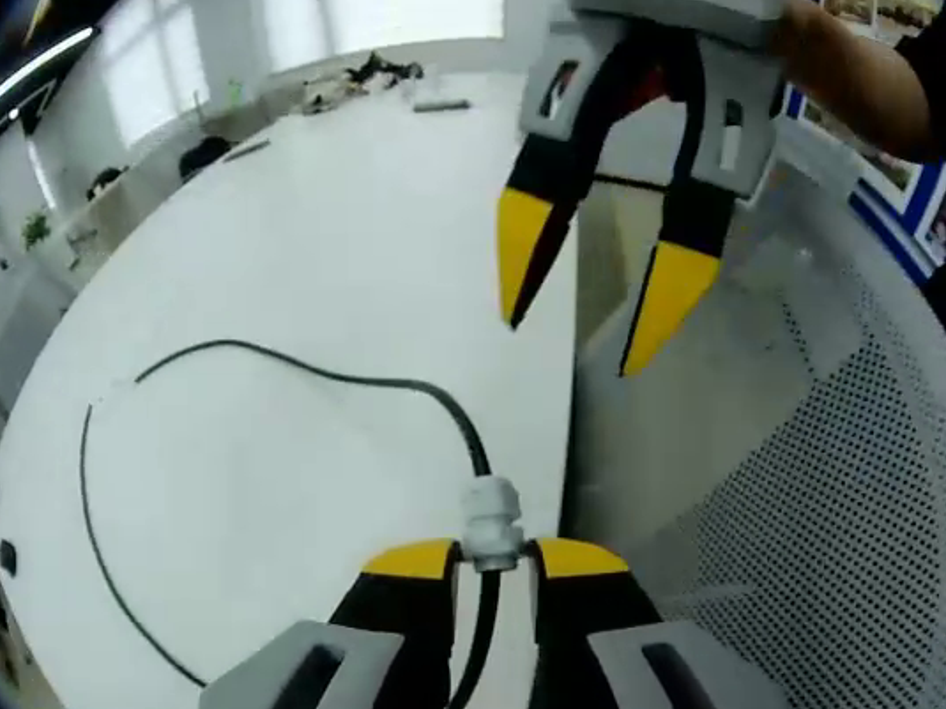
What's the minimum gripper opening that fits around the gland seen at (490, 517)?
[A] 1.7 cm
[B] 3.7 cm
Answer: A
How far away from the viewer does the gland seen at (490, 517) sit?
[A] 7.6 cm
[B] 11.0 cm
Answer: B
